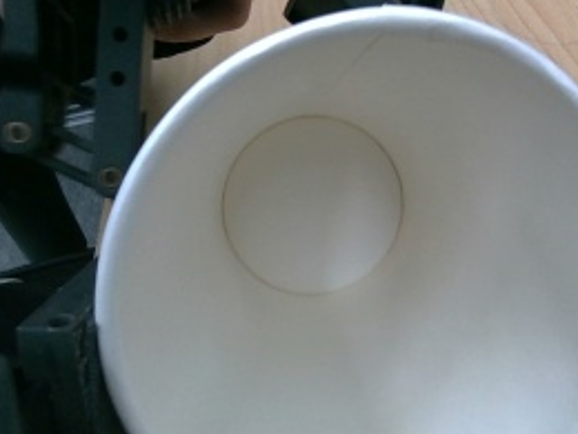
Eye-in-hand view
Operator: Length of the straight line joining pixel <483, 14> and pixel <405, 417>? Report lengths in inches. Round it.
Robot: I'd say 11 inches.
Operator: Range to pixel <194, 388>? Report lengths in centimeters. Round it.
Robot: Looks like 8 centimeters.
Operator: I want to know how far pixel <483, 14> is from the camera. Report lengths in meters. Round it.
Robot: Its depth is about 0.29 meters.
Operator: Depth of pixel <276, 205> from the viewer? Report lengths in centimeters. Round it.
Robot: Close to 12 centimeters.
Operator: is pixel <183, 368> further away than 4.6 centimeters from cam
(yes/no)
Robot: yes
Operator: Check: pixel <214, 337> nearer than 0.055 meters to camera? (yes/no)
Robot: no
